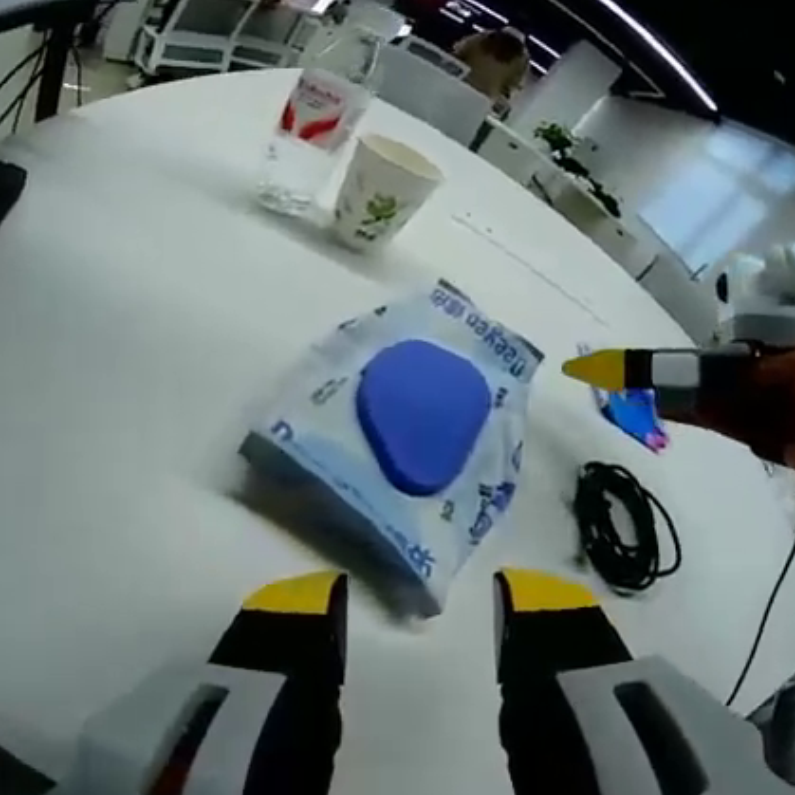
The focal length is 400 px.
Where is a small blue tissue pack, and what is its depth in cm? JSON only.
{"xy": [391, 429], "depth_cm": 19.0}
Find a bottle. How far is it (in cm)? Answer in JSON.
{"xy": [331, 93], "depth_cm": 20.1}
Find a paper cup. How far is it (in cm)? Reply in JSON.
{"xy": [391, 179], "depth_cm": 24.3}
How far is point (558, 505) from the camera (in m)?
0.248
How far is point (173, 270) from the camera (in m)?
0.185
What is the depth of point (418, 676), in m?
0.135
